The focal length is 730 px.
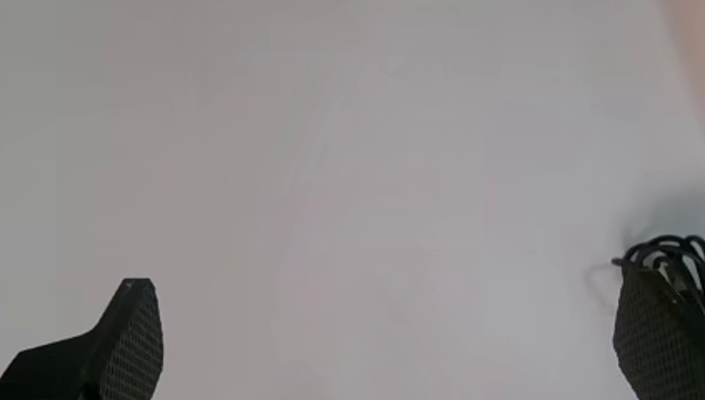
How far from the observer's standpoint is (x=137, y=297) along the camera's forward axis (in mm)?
133

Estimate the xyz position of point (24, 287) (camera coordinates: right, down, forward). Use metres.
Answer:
(-0.139, 0.037, 0.303)

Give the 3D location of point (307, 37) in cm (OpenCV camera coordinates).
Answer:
(-2.1, -7.3, 33.8)

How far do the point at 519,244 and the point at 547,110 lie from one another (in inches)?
2.56

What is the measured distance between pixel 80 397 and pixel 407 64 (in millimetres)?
259

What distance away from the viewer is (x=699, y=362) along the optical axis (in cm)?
11.5

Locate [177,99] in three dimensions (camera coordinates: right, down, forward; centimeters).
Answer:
(-7.8, -4.4, 32.5)

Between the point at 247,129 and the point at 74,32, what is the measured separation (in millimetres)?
92

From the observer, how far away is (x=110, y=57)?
0.33 m

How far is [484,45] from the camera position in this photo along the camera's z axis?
345mm

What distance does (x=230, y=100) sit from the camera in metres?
0.33

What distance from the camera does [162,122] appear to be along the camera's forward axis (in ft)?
1.05

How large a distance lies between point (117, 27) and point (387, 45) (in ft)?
0.40

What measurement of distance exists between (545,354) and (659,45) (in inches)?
6.31

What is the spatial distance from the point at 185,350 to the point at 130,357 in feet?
0.59

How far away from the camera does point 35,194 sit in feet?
1.02

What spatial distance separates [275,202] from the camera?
314 mm

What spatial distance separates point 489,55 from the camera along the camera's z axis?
344 mm
